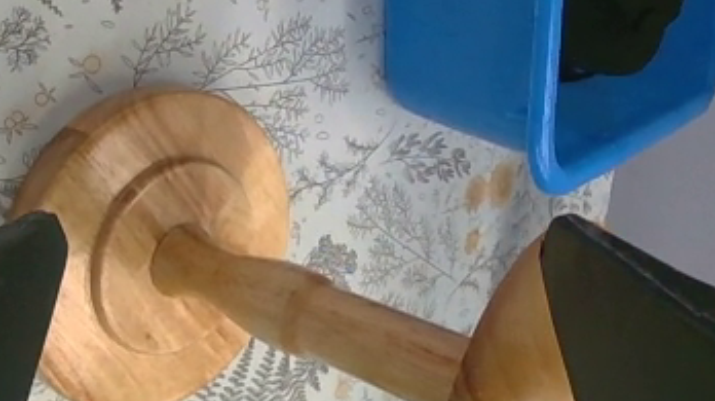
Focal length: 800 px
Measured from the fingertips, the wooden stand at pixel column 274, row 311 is 6.5 inches away.
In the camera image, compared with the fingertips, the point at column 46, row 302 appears lower.
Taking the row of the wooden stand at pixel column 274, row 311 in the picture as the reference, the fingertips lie above it.
